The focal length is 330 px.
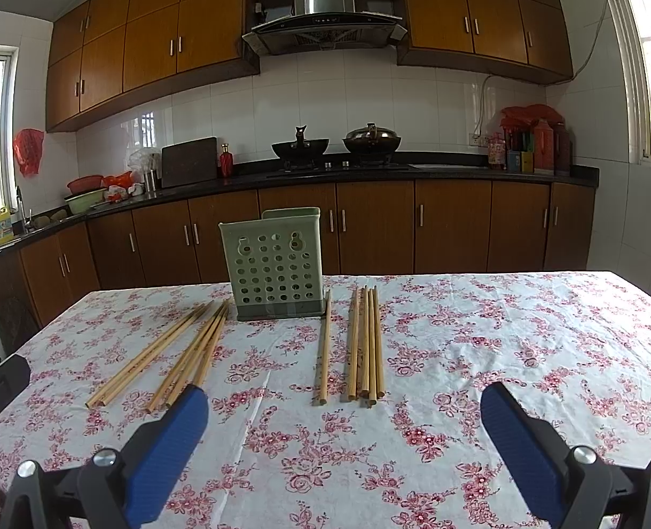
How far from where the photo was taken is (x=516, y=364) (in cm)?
30.4

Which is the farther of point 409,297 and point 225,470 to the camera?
point 409,297

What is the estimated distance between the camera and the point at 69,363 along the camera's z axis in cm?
34.7

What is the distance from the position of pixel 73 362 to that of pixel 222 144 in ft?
6.272

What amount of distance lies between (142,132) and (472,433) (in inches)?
99.58

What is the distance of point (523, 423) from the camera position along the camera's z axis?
7.3cm

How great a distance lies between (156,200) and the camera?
1553mm

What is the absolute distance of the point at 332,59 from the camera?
1.807 meters

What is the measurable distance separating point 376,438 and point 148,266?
1778mm

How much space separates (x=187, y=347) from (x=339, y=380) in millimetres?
208

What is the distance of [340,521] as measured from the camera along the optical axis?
0.544ft

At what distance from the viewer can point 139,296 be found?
22.11 inches

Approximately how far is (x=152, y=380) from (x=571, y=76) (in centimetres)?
244.5

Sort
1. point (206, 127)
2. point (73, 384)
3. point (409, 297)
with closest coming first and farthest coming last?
point (73, 384), point (409, 297), point (206, 127)

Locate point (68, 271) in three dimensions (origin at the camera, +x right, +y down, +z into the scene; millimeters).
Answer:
(-1446, -7, 1429)

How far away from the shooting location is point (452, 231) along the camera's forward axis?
1556mm

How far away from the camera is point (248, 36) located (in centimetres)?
141.5

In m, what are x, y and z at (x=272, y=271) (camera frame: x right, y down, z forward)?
(-0.070, 0.009, 0.432)

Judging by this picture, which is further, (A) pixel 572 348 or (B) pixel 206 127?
(B) pixel 206 127

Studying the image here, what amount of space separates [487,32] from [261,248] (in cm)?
191.0

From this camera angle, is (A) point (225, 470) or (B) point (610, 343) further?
(B) point (610, 343)

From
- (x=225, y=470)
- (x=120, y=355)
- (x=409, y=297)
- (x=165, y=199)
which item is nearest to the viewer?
(x=225, y=470)

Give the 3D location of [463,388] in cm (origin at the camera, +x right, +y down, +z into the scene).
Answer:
(13.3, 11.7, 28.0)
